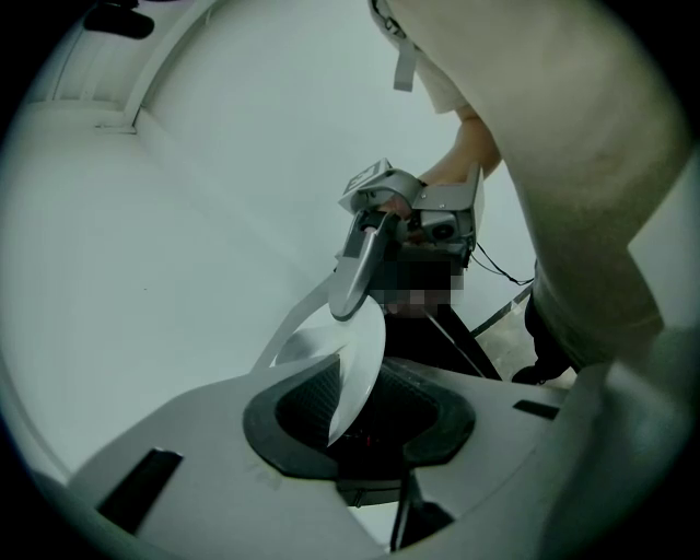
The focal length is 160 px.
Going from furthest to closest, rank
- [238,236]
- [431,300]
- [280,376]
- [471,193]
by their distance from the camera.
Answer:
[238,236], [431,300], [471,193], [280,376]

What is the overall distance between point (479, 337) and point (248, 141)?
5.350ft

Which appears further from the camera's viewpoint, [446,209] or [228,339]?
[228,339]

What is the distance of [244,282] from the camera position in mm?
587

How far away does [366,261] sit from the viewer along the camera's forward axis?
0.137m

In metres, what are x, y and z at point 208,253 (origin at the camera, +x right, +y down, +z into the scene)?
(-0.547, -0.098, 0.505)

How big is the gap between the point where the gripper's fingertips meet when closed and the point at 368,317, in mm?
27

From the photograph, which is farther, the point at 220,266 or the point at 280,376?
the point at 220,266

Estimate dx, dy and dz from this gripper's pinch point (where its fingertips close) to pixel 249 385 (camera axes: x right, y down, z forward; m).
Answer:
(-0.054, -0.006, -0.051)

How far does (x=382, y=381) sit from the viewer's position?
0.287 feet

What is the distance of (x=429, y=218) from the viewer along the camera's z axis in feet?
0.438

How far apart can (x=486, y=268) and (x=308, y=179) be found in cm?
92.9

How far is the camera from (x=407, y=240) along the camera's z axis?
0.175 metres

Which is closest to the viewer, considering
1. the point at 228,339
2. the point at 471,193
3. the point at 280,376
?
the point at 280,376

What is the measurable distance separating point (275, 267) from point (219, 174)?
0.502 meters

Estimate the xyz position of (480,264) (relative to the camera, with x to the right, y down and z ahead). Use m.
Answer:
(0.643, -0.075, 0.714)

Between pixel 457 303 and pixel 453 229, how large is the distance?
0.852 metres

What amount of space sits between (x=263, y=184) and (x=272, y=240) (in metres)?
0.238

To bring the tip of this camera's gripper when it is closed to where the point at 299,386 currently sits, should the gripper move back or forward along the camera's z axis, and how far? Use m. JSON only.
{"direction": "back", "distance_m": 0.044}

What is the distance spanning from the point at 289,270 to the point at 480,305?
1043 mm

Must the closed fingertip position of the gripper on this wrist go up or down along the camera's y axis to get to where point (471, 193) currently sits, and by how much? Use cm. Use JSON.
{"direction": "up", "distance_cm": 12.4}

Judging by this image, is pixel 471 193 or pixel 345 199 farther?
pixel 345 199

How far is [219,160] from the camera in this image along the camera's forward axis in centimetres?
51.4

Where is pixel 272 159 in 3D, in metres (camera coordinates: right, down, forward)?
(-0.320, -0.479, 0.538)

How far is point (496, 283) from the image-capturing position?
0.749 meters

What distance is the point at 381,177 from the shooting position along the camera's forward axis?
15.0 cm

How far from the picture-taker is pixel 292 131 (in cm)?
49.9
